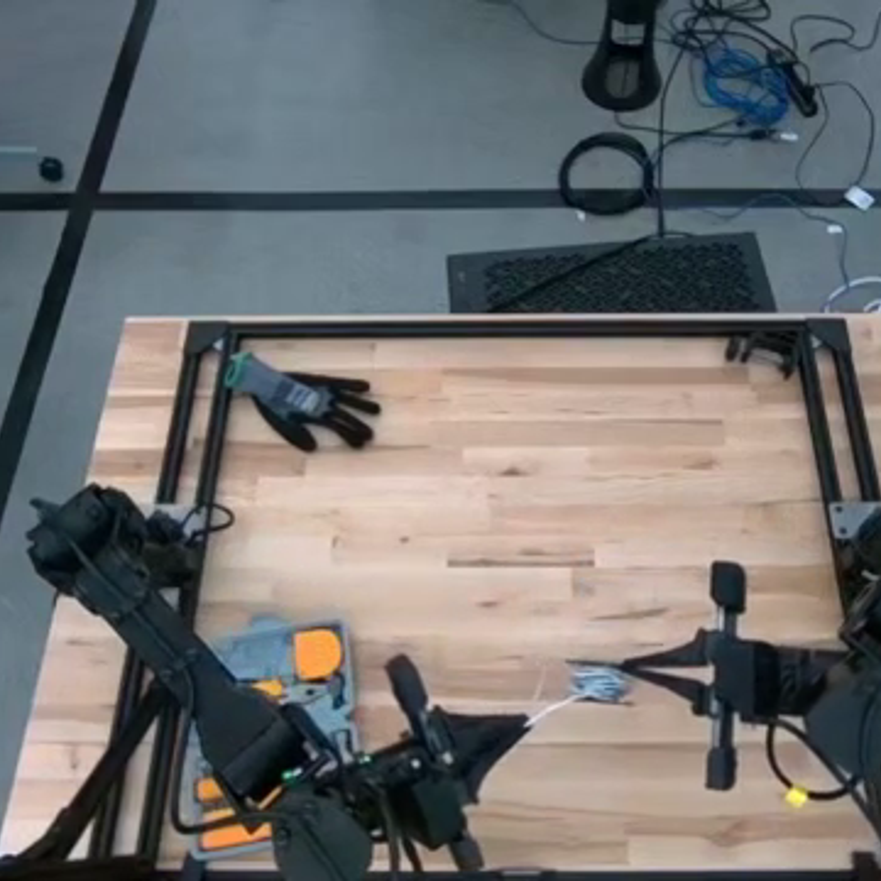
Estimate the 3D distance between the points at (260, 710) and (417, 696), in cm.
12.2
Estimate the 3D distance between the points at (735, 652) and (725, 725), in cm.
9.2
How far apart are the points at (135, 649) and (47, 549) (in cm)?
12.8
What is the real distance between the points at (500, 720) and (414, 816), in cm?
12.0
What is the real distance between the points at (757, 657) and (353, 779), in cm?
32.6
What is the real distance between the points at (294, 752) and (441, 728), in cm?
11.5
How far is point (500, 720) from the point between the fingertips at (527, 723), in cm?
2.4
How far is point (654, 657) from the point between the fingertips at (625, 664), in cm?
3.0
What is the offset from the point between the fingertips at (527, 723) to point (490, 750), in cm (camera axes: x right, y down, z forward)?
-3.1, 1.7, -1.5
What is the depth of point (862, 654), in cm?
58.8
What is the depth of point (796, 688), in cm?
61.7
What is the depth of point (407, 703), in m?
0.60
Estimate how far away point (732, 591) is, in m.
0.66
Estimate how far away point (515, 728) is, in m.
0.65
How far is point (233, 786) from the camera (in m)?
0.59
